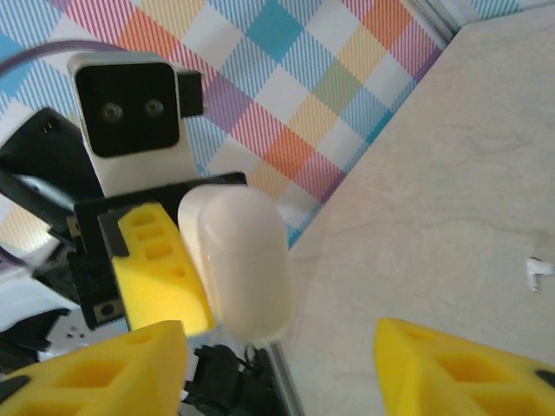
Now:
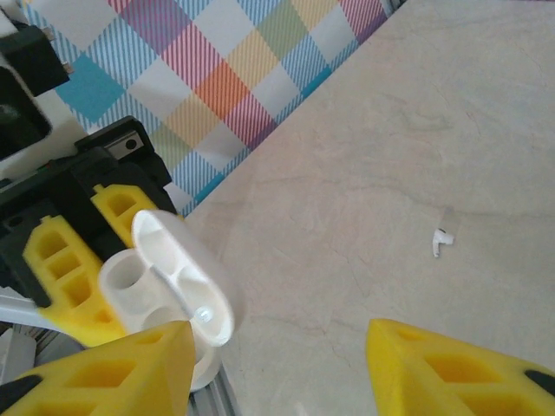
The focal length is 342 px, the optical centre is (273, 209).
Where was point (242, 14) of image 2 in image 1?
[296, 83]
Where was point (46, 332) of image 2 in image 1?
hidden
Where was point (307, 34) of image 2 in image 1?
[362, 86]
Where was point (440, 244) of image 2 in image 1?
[537, 276]
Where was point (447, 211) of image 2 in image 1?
[539, 237]
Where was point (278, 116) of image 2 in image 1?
[347, 167]
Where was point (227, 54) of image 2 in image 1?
[288, 121]
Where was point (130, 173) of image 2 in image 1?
moved
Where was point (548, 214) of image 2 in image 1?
out of view
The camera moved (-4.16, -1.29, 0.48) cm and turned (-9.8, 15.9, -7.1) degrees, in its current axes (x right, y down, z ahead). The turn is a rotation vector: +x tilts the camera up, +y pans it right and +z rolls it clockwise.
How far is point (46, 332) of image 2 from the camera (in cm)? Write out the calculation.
Match in image 1: hidden, so can't triangulate
Estimated depth: about 83.7 cm
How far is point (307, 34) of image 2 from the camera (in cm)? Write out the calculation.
Match in image 1: (362, 86)
Lens distortion: small
Without the rotation = (362, 86) rotated by (9.8, -15.9, 7.1) degrees = (287, 28)
Disparity in x = 287 - 307 = -20 px
Pixels from centre = 287 - 273 = 14 px
Depth = (focal length * move right - pixels from centre * move ahead) / disparity = (342 * (-4.16) - 14 * 0.48) / (-20) = (-1422.72 - 6.72) / (-20) = -1429.44 / (-20) = 71.5 cm
